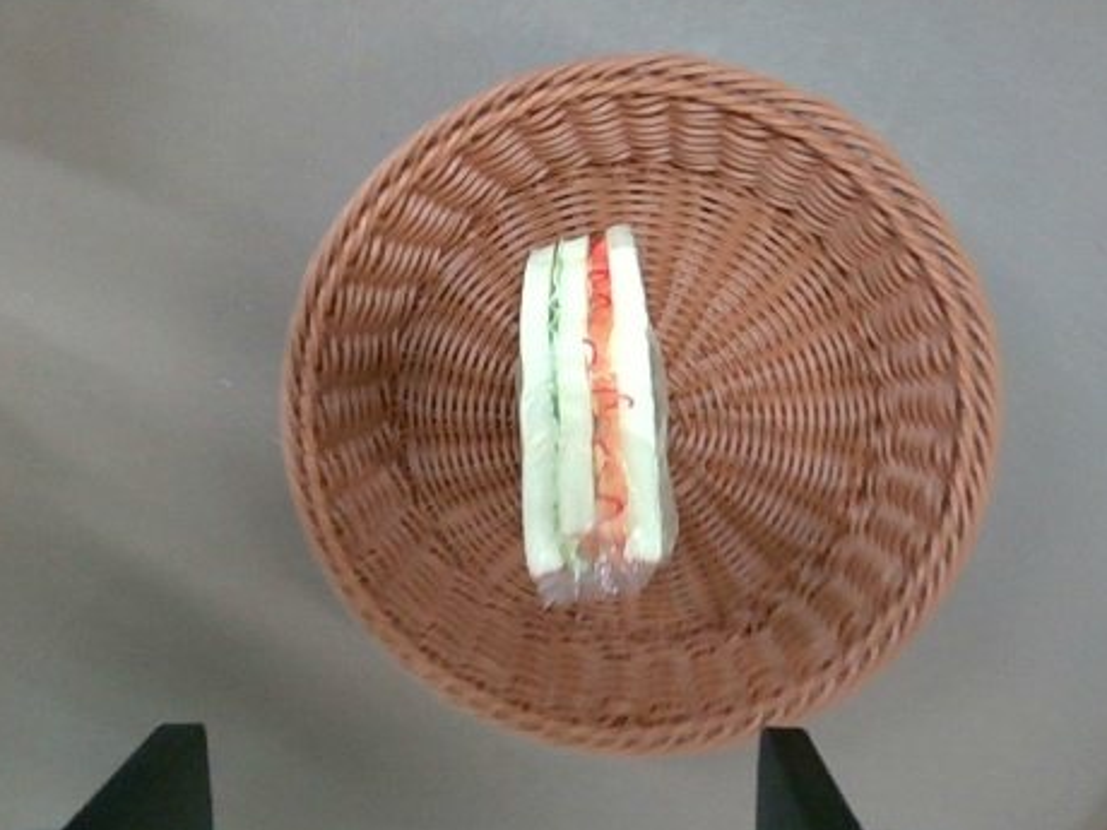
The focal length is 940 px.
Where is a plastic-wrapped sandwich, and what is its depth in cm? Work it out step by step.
Pixel: (598, 513)
Endpoints: (521, 421), (665, 408)
Apparent span = √((665 - 521)² + (421 - 408)²) = 145 px
Actual span ≈ 5.3 cm
Depth = focal length · actual span / apparent span = 940 · 5.3 / 145 = 34.4 cm
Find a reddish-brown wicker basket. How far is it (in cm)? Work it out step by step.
Pixel: (819, 306)
Endpoints: (285, 404), (997, 404)
Apparent span = 997 - 285 = 712 px
Actual span ≈ 28.9 cm
Depth = focal length · actual span / apparent span = 940 · 28.9 / 712 = 38.2 cm
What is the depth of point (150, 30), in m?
0.414
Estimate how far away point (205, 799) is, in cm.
15.0
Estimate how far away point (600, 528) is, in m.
0.318
